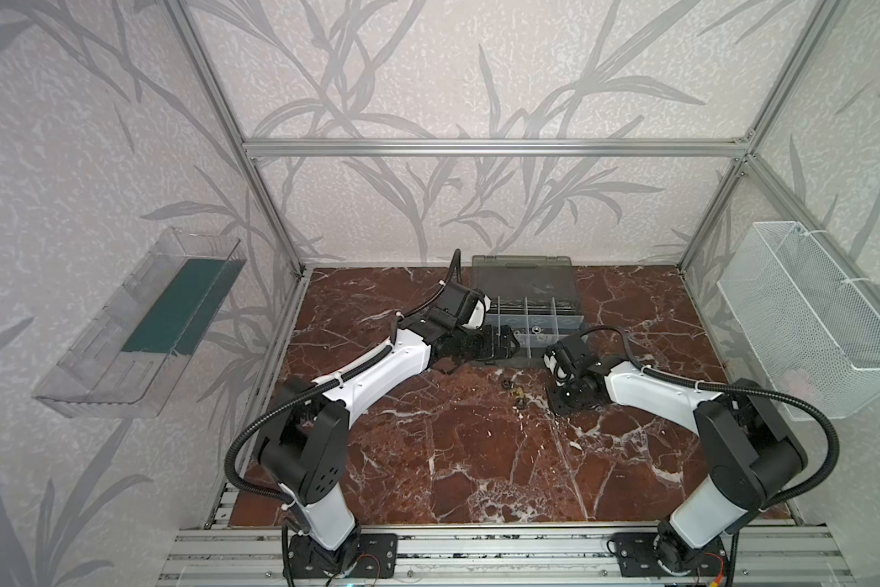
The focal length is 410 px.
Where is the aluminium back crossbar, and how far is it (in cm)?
(709, 148), 96.9 cm
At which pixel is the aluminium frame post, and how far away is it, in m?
(710, 216), 1.114 m
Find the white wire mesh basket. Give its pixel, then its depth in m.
(837, 365), 0.614 m
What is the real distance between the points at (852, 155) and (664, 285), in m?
0.52
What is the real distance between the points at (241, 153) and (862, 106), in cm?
125.2
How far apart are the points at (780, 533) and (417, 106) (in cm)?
115.6
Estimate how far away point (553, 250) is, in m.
1.25
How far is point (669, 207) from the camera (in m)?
1.13
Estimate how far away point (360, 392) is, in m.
0.51
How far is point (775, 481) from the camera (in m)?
0.46
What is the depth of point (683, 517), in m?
0.63
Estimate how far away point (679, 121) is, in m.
0.95
